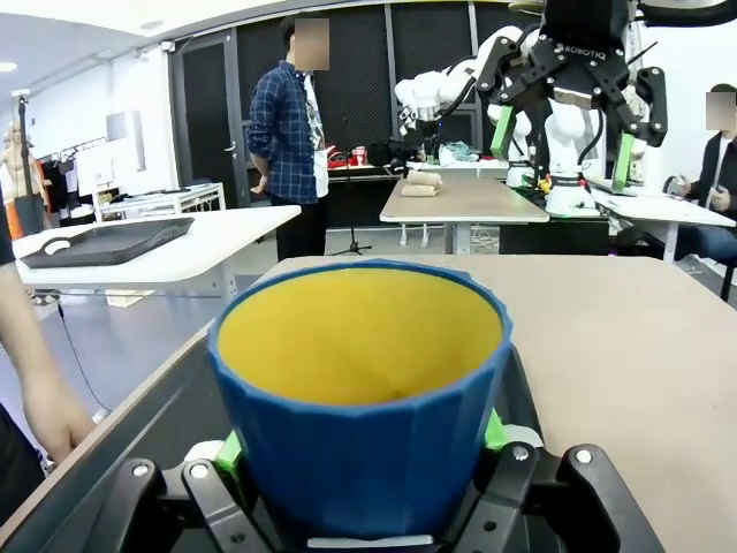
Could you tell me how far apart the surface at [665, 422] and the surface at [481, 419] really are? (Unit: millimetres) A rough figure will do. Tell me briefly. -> 227 mm or so.
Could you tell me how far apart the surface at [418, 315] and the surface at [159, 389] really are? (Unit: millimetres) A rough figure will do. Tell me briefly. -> 245 mm or so.
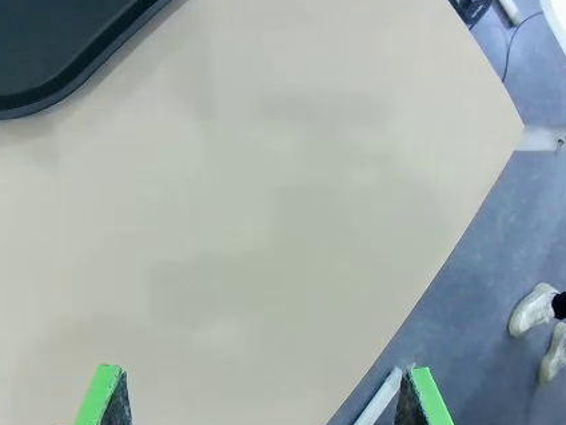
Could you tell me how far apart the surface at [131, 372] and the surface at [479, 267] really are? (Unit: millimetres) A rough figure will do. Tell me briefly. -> 1495 mm or so.
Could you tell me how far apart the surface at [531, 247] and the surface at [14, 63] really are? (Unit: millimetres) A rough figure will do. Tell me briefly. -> 1818 mm or so.
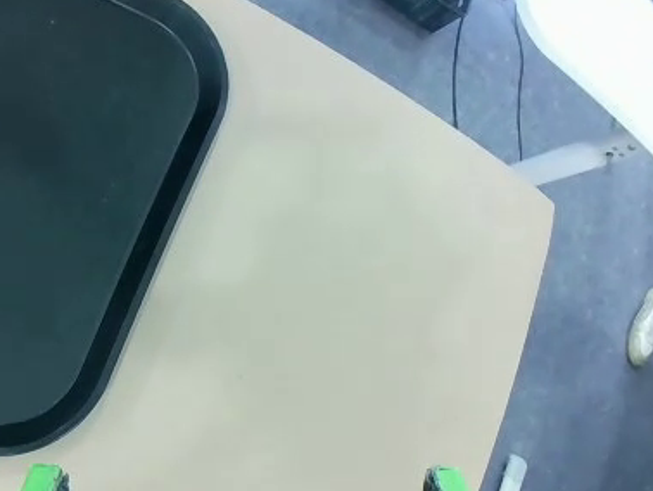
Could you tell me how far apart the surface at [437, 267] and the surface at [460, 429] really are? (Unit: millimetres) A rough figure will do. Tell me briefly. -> 107 mm or so.
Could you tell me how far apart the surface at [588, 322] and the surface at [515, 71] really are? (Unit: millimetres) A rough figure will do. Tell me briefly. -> 724 mm or so.
